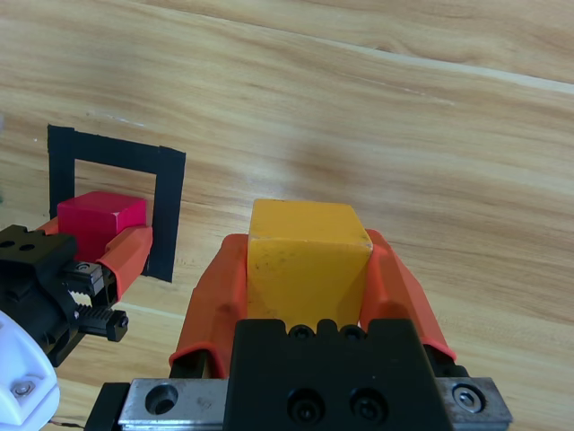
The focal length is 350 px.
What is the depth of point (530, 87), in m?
0.21
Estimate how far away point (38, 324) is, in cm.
15.3
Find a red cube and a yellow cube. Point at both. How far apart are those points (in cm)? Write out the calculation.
Red cube: at (94, 215), depth ≈ 22.0 cm
Yellow cube: at (309, 250), depth ≈ 12.2 cm
Difference in the image plane ≈ 13.0 cm
Depth difference = 22.0 − 12.2 = 9.8 cm
Distance = √(difference in the image plane² + depth difference²) = √(13.0² + 9.8²) = 16.3 cm
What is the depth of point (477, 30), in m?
0.21
